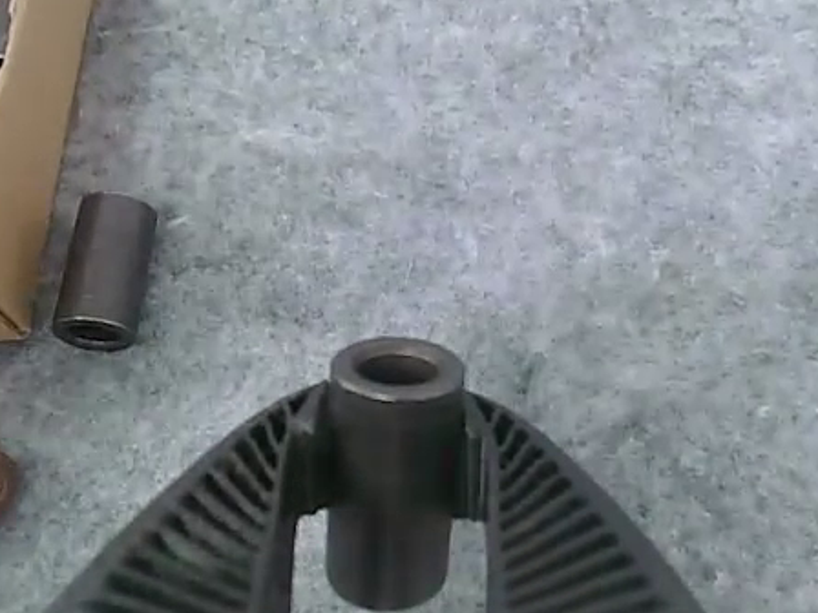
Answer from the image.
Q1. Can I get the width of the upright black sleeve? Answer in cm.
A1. 1.9 centimetres

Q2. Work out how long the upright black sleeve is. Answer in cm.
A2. 4.2 centimetres

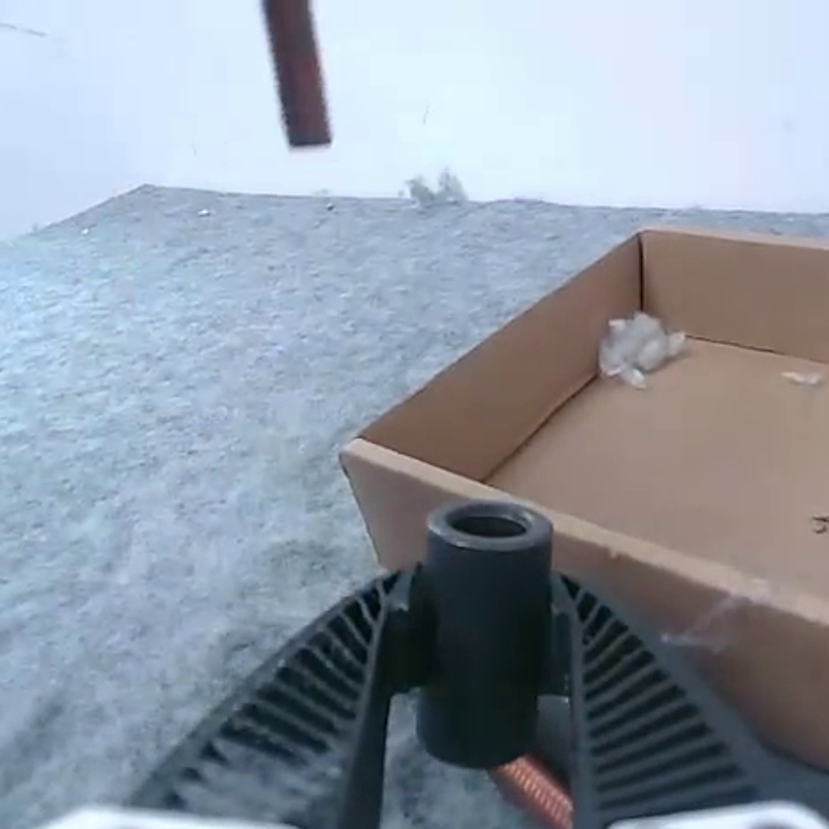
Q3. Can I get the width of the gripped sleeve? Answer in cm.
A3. 1.7 centimetres

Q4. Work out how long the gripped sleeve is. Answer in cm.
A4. 3.9 centimetres

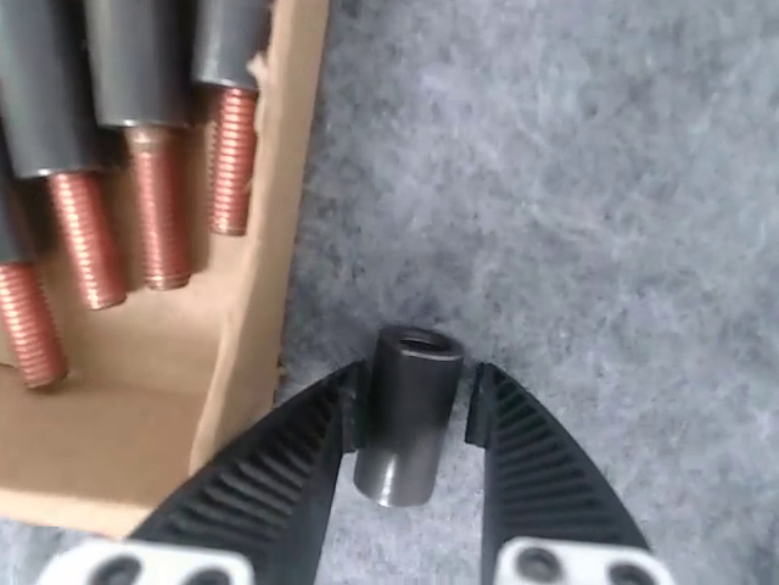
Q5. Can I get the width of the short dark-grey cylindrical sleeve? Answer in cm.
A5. 1.7 centimetres

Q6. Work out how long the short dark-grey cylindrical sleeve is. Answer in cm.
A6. 3.9 centimetres

